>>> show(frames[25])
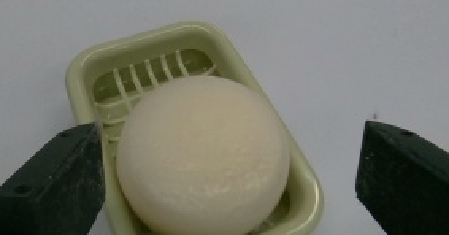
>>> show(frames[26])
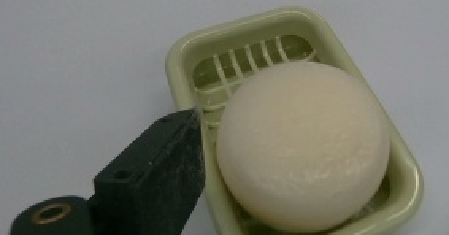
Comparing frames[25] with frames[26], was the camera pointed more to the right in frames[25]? yes
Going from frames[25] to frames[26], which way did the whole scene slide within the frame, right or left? right
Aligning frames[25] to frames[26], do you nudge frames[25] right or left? right
